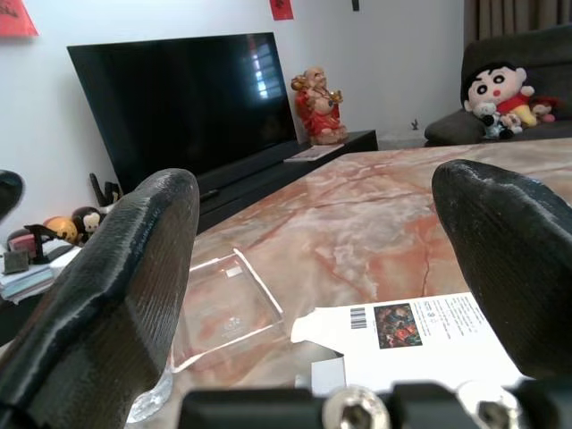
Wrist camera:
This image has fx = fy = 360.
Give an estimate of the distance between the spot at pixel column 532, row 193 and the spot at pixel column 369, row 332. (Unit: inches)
around 8.8 inches

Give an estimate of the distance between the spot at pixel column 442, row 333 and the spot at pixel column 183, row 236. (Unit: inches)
around 9.1 inches

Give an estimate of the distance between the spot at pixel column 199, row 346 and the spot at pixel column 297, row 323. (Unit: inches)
around 4.5 inches

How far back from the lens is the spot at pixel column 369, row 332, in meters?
around 0.268 meters

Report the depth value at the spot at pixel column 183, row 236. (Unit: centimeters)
around 8.5 centimeters

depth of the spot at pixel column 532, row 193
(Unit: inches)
around 2.7 inches

